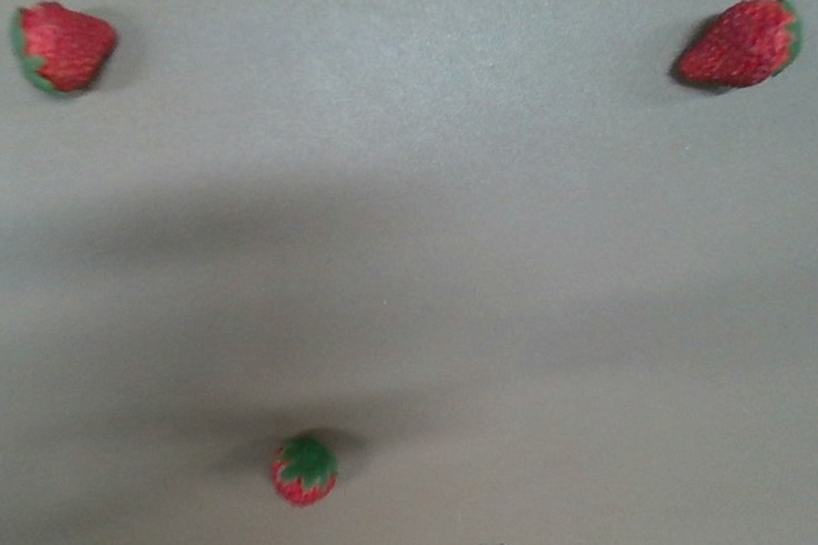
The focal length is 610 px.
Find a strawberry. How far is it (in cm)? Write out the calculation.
Position in the image: (62, 44)
Opposite edges: (42, 88), (71, 11)
Size in the image = √((71 - 42)² + (88 - 11)²) = 82 px
True size ≈ 3.0 cm
Depth = focal length × true size / size in the image = 610 × 3.0 / 82 = 22.3 cm
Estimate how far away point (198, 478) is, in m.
0.299
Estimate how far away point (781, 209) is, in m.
0.266
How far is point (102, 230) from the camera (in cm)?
26.2
